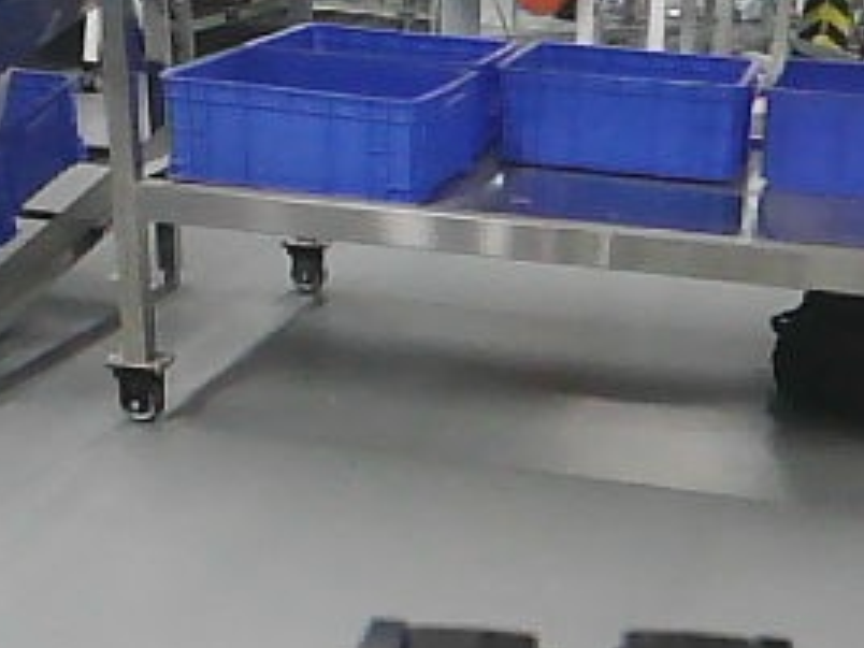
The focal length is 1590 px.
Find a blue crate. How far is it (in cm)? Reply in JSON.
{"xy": [585, 108], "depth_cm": 241.9}
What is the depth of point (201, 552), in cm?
215.7
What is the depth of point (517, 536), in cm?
223.7
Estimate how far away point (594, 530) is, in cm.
227.2
